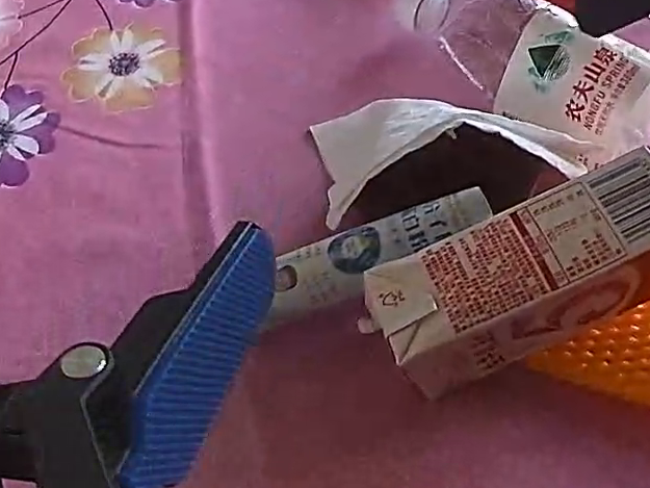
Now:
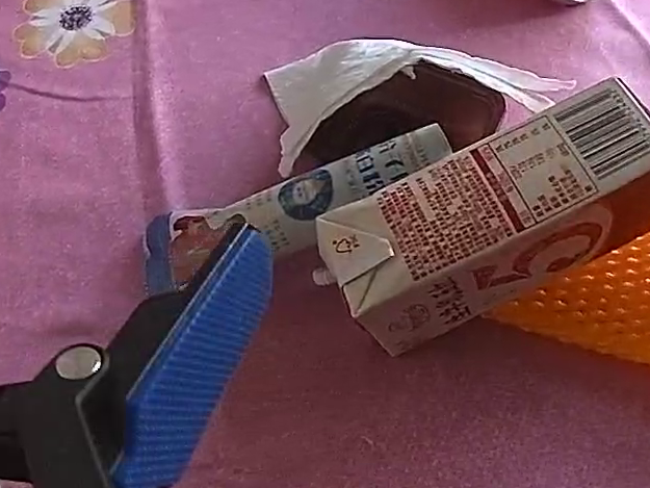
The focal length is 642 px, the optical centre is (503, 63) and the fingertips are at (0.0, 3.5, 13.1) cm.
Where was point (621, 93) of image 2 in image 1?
out of view
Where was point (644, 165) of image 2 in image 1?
out of view
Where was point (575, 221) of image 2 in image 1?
[605, 279]
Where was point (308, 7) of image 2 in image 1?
[352, 64]
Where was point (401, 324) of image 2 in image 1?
[441, 370]
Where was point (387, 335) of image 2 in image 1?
[427, 381]
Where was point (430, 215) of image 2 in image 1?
[471, 273]
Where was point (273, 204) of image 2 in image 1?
[322, 257]
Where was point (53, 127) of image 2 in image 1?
[103, 171]
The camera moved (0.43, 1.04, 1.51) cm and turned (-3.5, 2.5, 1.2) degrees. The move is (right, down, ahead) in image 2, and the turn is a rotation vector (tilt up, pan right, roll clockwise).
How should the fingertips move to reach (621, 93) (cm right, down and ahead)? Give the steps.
In image 1: out of view, so can't triangulate
Depth by eye ~ 21.3 cm
Right of the camera = (x - centre x) * depth / focal length = (621 - 503) * 21.3 / 642 = 3.9 cm
Down from the camera = (y - centre y) * depth / focal length = (93 - 63) * 21.3 / 642 = 1.0 cm
From the fingertips = (right, down, depth) - fingertips = (3.9, 1.0, 21.3) - (0.0, 3.5, 13.1) = (3.9, -2.5, 8.2) cm
Would the fingertips close on that exact spot? no
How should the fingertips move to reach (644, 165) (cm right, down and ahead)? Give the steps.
In image 1: out of view, so can't triangulate
Depth by eye ~ 19.4 cm
Right of the camera ~ 4.4 cm
Down from the camera ~ 3.2 cm
From the fingertips = (right, down, depth) - fingertips = (4.4, 3.2, 19.4) - (0.0, 3.5, 13.1) = (4.4, -0.3, 6.3) cm
Would the fingertips close on that exact spot? no
